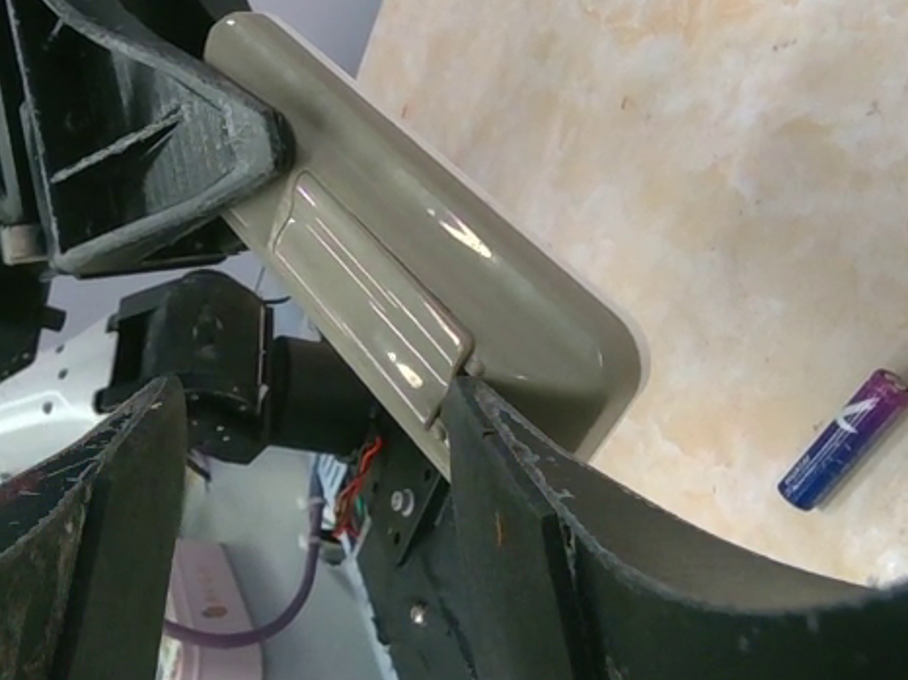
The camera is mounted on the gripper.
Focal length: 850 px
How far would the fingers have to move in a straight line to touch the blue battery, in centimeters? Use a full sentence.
The blue battery lies roughly 15.1 cm from the fingertips.
